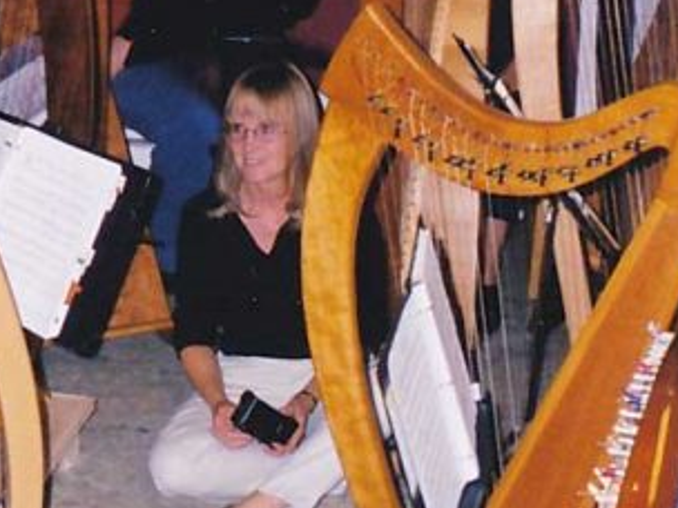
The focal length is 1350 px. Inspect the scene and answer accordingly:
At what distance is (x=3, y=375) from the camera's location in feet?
6.01

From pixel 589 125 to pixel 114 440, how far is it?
2020 millimetres

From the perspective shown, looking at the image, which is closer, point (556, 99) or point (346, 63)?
point (346, 63)

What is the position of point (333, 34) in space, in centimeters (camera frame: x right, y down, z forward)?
(-2, -83, 519)

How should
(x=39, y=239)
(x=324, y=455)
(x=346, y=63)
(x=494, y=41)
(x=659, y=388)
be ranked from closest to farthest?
(x=659, y=388)
(x=346, y=63)
(x=39, y=239)
(x=324, y=455)
(x=494, y=41)

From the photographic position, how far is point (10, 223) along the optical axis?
2.15 m

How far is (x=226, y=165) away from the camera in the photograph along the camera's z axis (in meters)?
3.00

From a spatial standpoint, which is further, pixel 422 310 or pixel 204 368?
pixel 204 368

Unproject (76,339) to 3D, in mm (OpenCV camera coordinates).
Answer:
(-478, 157, 2440)

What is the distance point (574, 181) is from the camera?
1.65m

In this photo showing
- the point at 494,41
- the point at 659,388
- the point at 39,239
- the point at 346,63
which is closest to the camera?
the point at 659,388

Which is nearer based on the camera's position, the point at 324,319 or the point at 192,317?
the point at 324,319

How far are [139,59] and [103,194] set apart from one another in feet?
5.92

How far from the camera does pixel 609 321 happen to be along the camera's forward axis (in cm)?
179

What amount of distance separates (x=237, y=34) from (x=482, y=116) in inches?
69.0

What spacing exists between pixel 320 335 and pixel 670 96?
1.86 feet

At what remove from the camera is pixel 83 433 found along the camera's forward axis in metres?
3.36

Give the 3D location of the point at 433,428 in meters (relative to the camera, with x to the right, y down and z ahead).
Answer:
(0.12, 0.22, 1.68)

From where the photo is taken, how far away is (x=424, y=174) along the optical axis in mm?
2316

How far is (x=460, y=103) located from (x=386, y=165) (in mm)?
1349

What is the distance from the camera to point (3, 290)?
1742 millimetres

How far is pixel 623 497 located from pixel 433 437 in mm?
797

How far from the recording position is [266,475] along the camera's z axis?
2994mm
